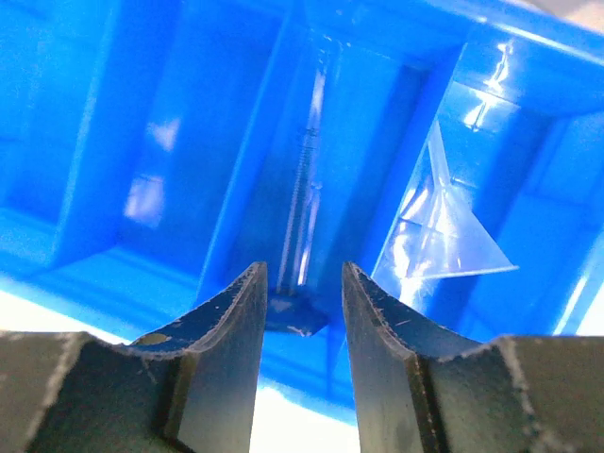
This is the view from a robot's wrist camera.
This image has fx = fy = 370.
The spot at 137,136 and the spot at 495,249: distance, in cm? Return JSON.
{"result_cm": 22.4}
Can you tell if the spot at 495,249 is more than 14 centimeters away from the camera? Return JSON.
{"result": true}
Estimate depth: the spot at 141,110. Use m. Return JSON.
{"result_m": 0.229}
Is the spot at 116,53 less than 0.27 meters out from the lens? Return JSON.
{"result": true}
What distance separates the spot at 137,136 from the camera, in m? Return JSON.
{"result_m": 0.235}
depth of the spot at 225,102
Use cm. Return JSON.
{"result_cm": 23.8}
